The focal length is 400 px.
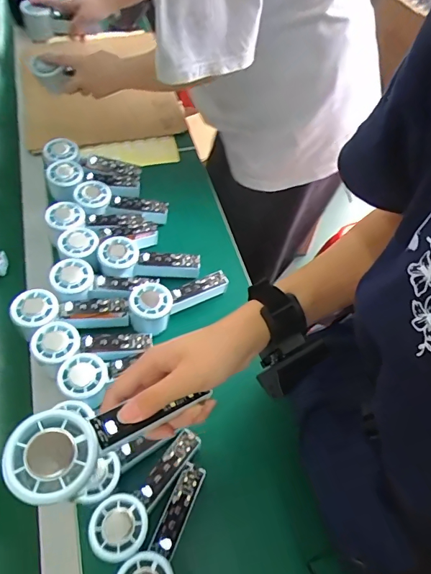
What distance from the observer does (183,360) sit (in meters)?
0.304

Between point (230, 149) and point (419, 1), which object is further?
point (419, 1)

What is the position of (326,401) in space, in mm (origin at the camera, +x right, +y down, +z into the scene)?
(99, 103, 363)

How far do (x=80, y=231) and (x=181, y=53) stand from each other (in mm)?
281

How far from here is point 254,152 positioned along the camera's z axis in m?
0.769

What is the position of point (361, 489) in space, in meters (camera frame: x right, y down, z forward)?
(0.113, 0.157, 0.314)

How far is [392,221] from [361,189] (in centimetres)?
4.8

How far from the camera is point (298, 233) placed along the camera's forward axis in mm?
897

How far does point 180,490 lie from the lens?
440 millimetres

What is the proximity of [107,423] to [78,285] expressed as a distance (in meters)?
0.303

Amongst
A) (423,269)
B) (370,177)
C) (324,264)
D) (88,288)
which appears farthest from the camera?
(88,288)

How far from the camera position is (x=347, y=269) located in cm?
34.7

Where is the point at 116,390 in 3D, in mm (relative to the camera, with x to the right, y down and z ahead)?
(-80, 84, 325)

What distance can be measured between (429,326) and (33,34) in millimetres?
1043

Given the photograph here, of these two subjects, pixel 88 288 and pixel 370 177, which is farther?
pixel 88 288

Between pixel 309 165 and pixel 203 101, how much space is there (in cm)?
22.5

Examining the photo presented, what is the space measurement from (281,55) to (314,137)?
152mm

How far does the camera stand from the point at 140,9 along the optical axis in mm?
1006

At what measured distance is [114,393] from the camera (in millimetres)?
325

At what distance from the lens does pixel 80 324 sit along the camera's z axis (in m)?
0.551

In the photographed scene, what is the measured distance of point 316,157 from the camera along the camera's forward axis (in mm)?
723

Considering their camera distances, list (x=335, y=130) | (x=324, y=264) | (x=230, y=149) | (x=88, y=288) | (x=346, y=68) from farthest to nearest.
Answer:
(x=230, y=149) > (x=335, y=130) > (x=346, y=68) > (x=88, y=288) > (x=324, y=264)

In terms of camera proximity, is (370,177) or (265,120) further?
(265,120)
